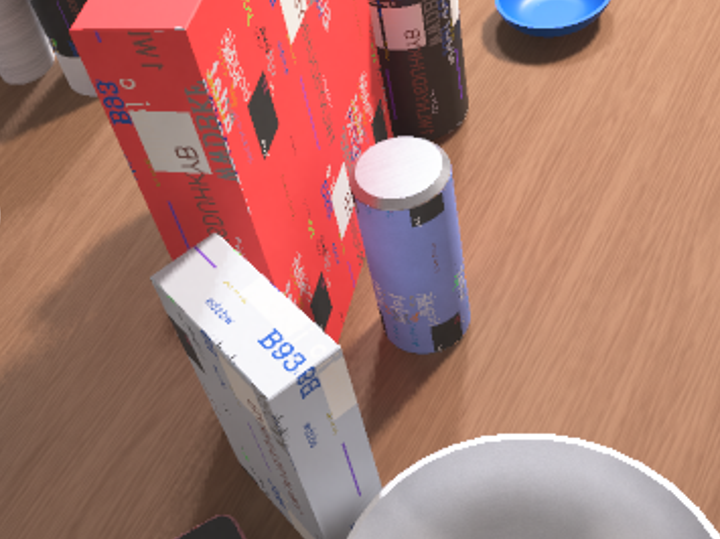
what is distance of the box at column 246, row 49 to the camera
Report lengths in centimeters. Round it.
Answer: 48 centimetres
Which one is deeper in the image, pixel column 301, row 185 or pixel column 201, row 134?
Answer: pixel column 301, row 185
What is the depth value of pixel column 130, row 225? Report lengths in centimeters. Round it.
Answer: 75 centimetres
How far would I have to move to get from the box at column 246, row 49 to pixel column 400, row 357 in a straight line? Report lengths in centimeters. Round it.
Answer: 24 centimetres
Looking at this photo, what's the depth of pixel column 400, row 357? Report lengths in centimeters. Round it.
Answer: 64 centimetres
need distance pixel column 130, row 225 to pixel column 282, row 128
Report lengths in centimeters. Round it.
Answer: 26 centimetres
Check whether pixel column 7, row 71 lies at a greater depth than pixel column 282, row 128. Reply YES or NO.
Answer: YES
